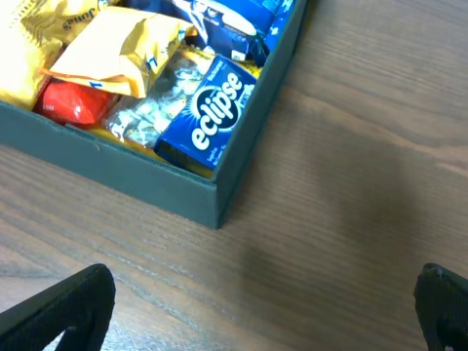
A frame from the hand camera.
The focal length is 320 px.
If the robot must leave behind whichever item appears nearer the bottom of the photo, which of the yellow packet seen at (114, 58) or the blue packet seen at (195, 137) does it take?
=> The yellow packet
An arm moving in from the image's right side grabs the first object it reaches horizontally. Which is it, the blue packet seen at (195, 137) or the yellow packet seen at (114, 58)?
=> The blue packet
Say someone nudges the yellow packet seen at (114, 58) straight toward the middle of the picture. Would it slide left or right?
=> Right
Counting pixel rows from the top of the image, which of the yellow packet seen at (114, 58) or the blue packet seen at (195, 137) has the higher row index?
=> The blue packet
